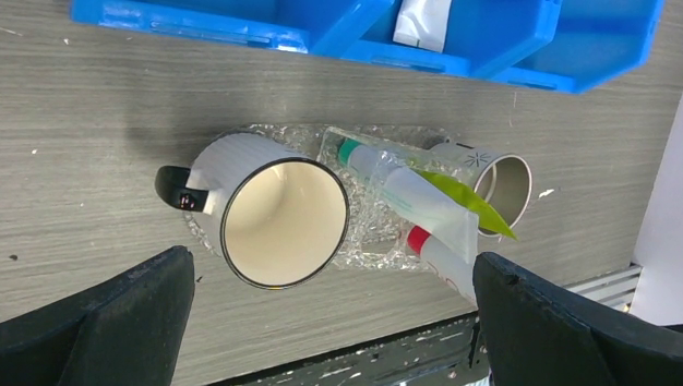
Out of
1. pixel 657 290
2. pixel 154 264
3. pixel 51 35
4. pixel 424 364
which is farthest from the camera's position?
pixel 657 290

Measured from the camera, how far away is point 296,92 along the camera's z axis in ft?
1.259

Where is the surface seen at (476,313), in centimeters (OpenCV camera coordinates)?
(17.4, 15.6, 60.5)

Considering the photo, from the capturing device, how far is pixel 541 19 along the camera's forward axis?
1.134ft

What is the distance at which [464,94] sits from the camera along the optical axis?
0.480 m

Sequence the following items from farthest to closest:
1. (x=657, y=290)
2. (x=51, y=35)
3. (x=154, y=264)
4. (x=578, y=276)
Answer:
(x=657, y=290)
(x=578, y=276)
(x=51, y=35)
(x=154, y=264)

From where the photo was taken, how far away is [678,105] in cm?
71.5

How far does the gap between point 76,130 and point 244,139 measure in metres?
0.110

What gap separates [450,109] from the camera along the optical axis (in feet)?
1.563

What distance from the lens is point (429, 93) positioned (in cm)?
45.6

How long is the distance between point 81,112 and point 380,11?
0.203 metres

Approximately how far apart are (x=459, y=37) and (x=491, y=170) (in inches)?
5.32

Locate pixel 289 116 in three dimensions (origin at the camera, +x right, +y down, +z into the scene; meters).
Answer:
(-0.042, -0.063, 0.386)

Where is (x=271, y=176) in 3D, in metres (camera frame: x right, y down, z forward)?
(-0.057, -0.014, 0.385)

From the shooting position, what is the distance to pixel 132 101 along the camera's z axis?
12.70 inches

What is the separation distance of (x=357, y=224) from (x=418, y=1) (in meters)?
0.195

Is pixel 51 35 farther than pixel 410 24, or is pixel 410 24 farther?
pixel 410 24

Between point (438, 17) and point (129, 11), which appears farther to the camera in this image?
point (438, 17)

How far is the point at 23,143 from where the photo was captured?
0.296 metres

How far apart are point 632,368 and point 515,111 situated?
0.498m

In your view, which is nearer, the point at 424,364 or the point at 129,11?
the point at 129,11

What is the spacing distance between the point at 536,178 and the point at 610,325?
53.8 centimetres

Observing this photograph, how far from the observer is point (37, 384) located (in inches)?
2.79
